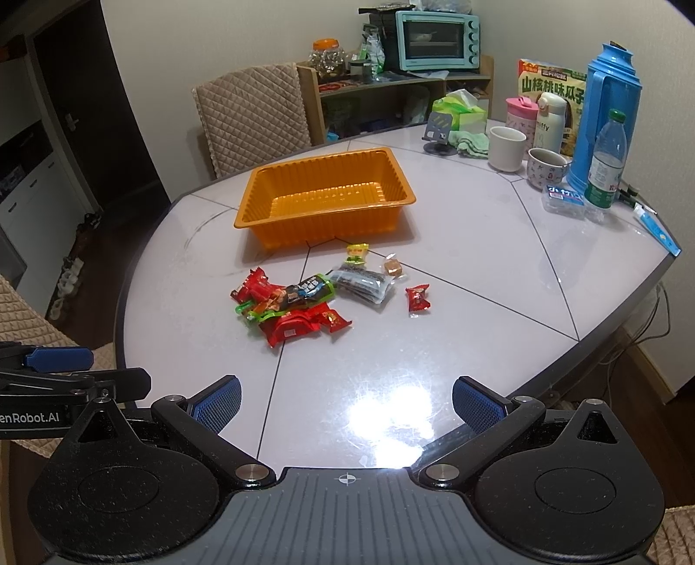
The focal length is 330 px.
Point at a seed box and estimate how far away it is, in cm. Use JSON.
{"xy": [552, 82], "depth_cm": 55.5}
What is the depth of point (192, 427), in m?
0.07
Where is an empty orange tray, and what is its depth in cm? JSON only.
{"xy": [243, 217], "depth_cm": 48.3}
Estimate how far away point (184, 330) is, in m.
0.43
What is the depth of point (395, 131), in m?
0.82
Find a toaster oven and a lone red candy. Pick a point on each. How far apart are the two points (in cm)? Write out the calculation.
Toaster oven: pixel (436, 41), depth ≈ 110.5 cm
Lone red candy: pixel (418, 298), depth ≈ 39.9 cm
Gap in the image plane ≈ 123.6 cm
Depth gap = 110.5 − 39.9 = 70.6 cm
Total distance = √(gap in the image plane² + depth gap²) = √(123.6² + 70.6²) = 142.3 cm
